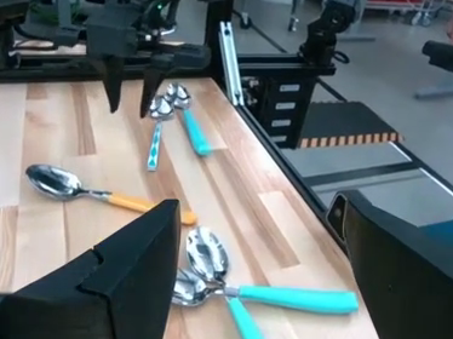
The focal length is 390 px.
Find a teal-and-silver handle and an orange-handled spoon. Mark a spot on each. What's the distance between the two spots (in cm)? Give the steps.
Teal-and-silver handle: pixel (324, 302), depth ≈ 35.1 cm
Orange-handled spoon: pixel (57, 183), depth ≈ 42.5 cm
Gap across the image ≈ 28.9 cm
Depth gap = 42.5 - 35.1 = 7.4 cm
Distance = sqrt(gap across the image^2 + depth gap^2) = sqrt(28.9^2 + 7.4^2) = 29.8 cm
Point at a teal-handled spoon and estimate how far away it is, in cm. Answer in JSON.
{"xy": [207, 256], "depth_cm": 36.8}
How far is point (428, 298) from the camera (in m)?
0.069
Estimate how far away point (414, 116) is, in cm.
273.5
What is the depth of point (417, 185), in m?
2.065
